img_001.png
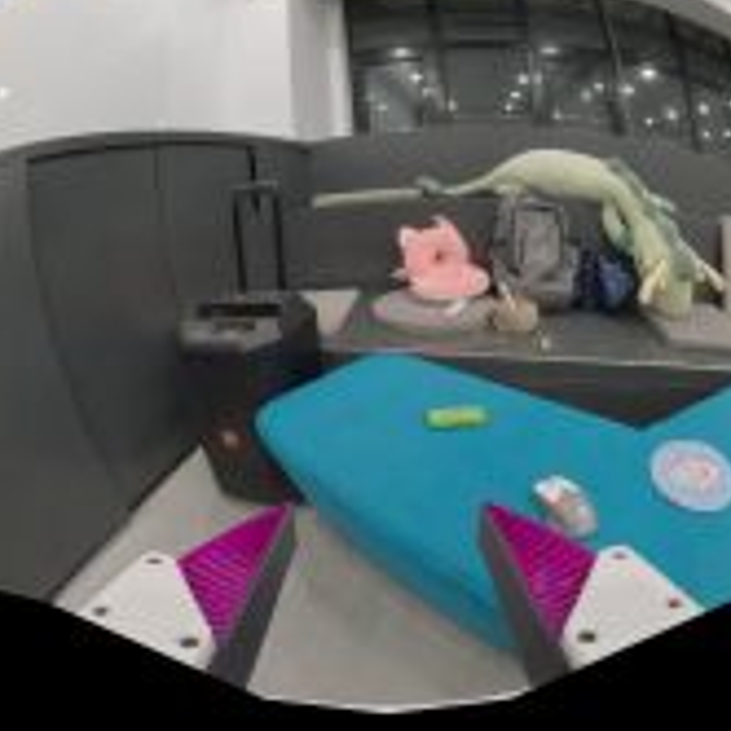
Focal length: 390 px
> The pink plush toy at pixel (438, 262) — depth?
Looks like 1429 millimetres.
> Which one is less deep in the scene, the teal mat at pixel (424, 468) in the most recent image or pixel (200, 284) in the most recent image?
The teal mat at pixel (424, 468) in the most recent image, it seems.
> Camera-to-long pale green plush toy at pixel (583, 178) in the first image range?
I'd estimate 1174 millimetres.
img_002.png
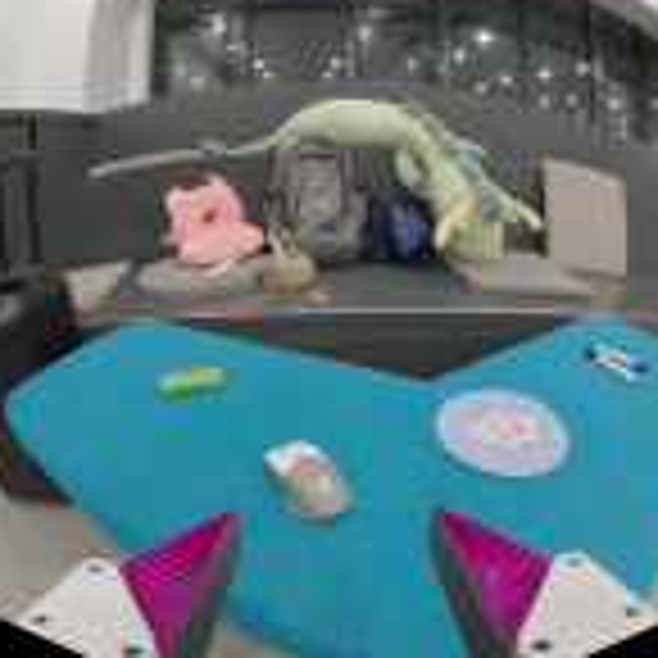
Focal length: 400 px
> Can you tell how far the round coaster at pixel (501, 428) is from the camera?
It's about 513 millimetres away.
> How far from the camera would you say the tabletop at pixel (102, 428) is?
Approximately 523 millimetres.
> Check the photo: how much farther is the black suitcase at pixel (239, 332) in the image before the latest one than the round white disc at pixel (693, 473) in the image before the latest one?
405 millimetres behind.
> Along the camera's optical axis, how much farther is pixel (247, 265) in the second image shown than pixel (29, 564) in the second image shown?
Roughly 587 millimetres.
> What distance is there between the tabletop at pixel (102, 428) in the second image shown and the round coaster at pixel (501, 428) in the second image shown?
roughly 593 millimetres
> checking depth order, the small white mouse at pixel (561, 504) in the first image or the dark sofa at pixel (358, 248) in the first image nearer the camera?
The small white mouse, it seems.
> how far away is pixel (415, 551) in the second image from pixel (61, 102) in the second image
2423 millimetres or so.
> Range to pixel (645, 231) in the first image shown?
About 1016 millimetres.
